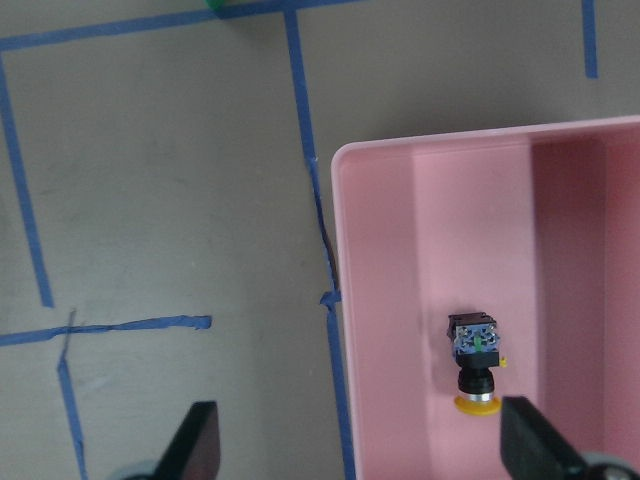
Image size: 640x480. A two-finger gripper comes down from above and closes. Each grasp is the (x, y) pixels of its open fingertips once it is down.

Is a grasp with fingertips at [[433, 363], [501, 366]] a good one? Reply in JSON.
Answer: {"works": true}

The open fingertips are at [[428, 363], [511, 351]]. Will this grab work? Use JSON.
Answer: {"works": true}

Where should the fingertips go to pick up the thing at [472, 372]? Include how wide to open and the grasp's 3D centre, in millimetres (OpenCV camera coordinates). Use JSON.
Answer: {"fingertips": [[436, 360], [500, 356]], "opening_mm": 54, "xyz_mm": [124, 98, 391]}

